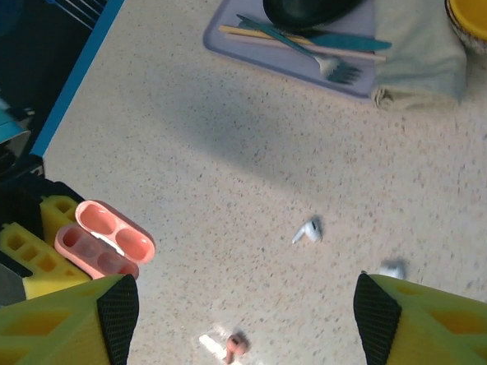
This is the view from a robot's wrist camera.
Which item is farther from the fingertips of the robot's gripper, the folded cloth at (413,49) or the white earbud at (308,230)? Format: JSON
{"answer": "folded cloth"}
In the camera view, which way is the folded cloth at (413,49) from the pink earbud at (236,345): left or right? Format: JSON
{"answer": "right"}
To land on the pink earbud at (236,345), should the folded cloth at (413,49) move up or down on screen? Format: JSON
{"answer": "down"}
